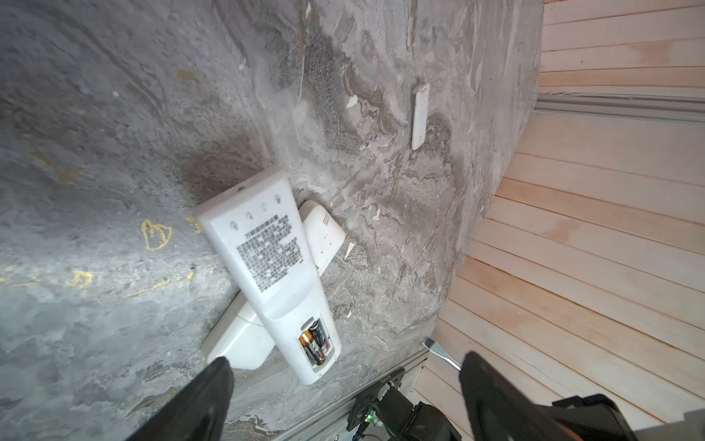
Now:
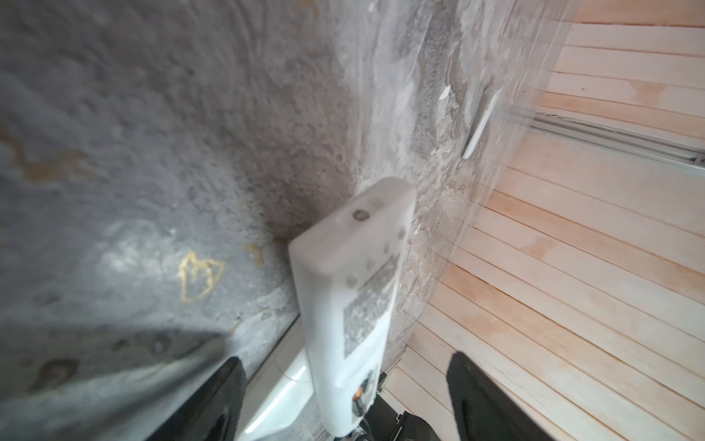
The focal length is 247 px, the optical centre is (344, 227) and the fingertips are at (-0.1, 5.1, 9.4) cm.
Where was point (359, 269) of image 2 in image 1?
[240, 220]
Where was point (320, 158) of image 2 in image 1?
[230, 161]
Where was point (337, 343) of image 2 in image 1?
[244, 275]
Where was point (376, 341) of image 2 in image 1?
[303, 290]
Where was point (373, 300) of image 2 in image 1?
[271, 248]
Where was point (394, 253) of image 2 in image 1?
[278, 213]
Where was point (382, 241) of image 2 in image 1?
[258, 202]
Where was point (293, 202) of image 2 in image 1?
[216, 190]
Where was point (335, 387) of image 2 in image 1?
[267, 318]
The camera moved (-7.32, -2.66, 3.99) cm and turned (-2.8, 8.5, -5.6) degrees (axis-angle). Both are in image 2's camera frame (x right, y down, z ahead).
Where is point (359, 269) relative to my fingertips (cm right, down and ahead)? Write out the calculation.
Match in image 1: (240, 220)
Lens distortion: small
With the camera's turn undone = (240, 220) rotated by (2.8, -8.5, 5.6) degrees = (195, 194)
Disparity in x = 195 - 359 = -164 px
Pixels from centre = 195 - 344 = -149 px
Depth = (focal length * move right - pixels from centre * move ahead) / disparity = (247 * (-7.32) - (-149) * 3.99) / (-164) = (-1808.04 - (-594.51)) / (-164) = -1213.53 / (-164) = 7.4 cm
Right of the camera = (x - centre x) * depth / focal length = (359 - 344) * 7.4 / 247 = 0.4 cm
Down from the camera = (y - centre y) * depth / focal length = (269 - 227) * 7.4 / 247 = 1.3 cm
From the fingertips = (right, down, depth) - fingertips = (0.4, 1.3, 7.4) - (-0.1, 5.1, 9.4) = (0.5, -3.8, -2.0) cm
Between the fingers? no
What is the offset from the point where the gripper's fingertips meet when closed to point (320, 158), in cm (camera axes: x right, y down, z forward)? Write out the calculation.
Match in image 1: (230, 161)
Lens distortion: small
With the camera's turn undone = (230, 161) rotated by (2.8, -8.5, 5.6) degrees = (188, 128)
Disparity in x = 188 - 320 = -132 px
Pixels from centre = 188 - 344 = -156 px
Depth = (focal length * move right - pixels from centre * move ahead) / disparity = (247 * (-7.32) - (-156) * 3.99) / (-132) = (-1808.04 - (-622.44)) / (-132) = -1185.6 / (-132) = 9.0 cm
Right of the camera ≈ -0.9 cm
Down from the camera ≈ -2.3 cm
From the fingertips = (right, down, depth) - fingertips = (-0.9, -2.3, 9.0) - (-0.1, 5.1, 9.4) = (-0.8, -7.4, -0.4) cm
Between the fingers? no
